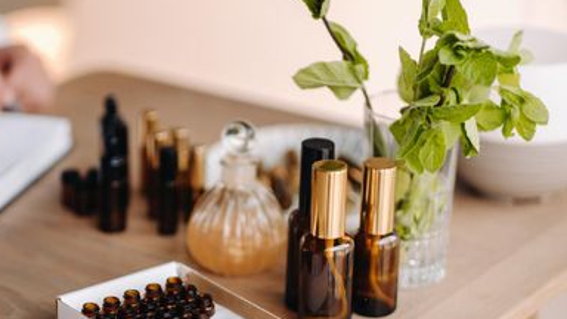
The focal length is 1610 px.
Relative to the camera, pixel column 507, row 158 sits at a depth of 120.1 centimeters.
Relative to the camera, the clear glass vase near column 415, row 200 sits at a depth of 110.7 centimeters.
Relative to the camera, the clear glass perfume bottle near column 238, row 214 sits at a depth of 112.2 centimeters.
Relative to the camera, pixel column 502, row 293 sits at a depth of 110.5 centimeters.
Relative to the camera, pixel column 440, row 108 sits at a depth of 102.1 centimeters.
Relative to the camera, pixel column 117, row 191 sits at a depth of 119.8 centimeters.
